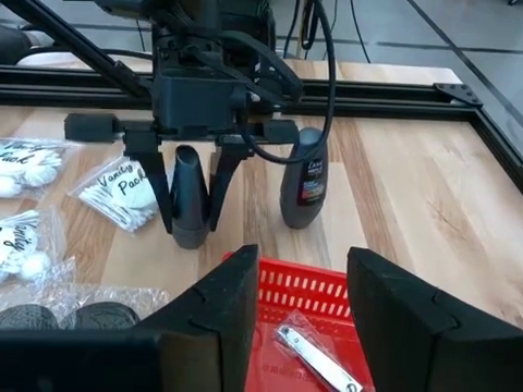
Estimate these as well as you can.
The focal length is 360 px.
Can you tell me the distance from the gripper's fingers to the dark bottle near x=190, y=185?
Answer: around 7.9 inches
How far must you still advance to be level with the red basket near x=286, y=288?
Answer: around 6.2 inches
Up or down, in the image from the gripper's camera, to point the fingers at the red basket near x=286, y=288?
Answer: down
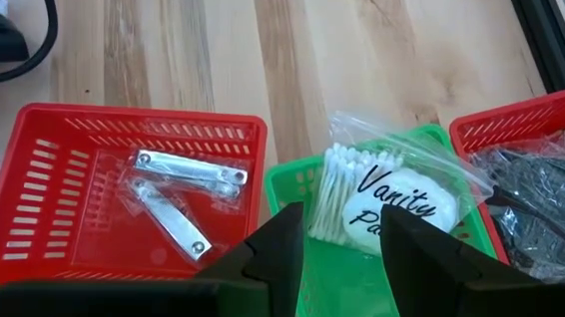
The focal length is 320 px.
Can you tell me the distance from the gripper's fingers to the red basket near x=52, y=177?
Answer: around 8.3 inches
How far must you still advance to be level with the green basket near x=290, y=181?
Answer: around 3.3 inches
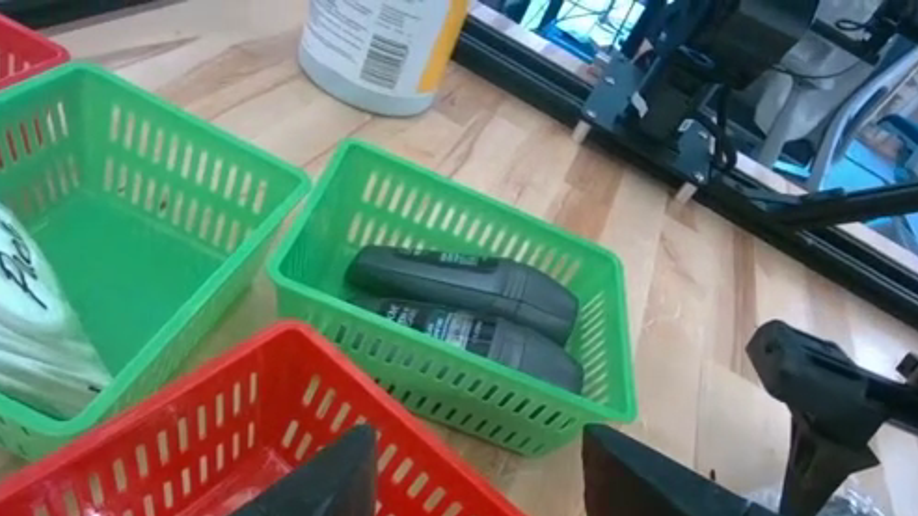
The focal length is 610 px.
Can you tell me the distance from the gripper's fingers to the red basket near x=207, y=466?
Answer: around 5.2 inches
